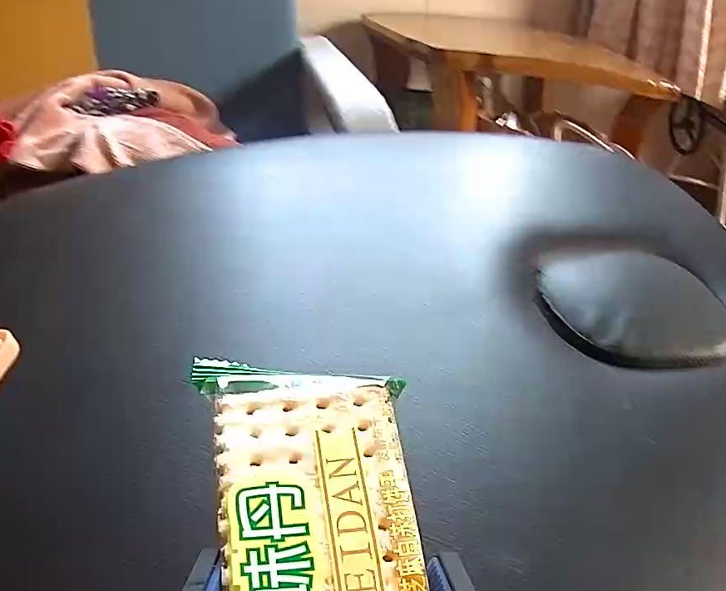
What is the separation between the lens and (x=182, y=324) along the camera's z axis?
272 mm

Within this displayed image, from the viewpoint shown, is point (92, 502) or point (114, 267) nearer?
point (92, 502)

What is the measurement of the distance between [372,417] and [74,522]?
0.145 metres

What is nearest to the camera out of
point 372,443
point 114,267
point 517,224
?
point 372,443

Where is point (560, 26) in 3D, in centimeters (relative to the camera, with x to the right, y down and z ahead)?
(56.3, -81.5, 126.5)

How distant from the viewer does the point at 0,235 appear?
38.0cm

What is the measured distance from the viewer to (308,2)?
113.6 centimetres

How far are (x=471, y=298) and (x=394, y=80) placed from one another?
107.4 centimetres

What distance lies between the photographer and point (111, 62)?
823 millimetres

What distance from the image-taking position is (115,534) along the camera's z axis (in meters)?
0.172

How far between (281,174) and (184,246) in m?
0.120

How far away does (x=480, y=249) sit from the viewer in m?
0.333

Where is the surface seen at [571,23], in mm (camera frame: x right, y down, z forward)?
(598, -829, 1258)

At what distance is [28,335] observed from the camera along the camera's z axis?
270 mm

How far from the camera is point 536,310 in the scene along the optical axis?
0.288m

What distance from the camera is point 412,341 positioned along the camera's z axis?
0.261 metres

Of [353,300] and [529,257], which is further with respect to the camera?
[529,257]

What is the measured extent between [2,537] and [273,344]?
164 mm

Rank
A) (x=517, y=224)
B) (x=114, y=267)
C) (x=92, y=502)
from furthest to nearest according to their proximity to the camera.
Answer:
(x=517, y=224) → (x=114, y=267) → (x=92, y=502)

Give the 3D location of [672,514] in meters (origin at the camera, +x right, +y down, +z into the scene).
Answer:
(0.141, 0.087, 0.183)

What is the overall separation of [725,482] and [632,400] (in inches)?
2.62
